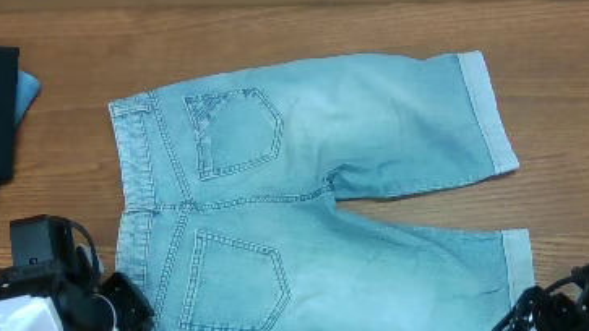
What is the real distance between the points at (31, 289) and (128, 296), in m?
0.184
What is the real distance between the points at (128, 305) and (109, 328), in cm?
4.0
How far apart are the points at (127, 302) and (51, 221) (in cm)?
12.9
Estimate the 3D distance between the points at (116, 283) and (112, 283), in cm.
0.4
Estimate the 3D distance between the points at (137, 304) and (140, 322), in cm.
2.0
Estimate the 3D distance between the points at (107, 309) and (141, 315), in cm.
3.8
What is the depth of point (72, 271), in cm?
73.3
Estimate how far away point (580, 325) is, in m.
0.762
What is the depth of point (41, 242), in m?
0.708
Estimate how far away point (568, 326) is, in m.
0.777
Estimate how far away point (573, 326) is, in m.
0.770
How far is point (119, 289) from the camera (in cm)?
81.4
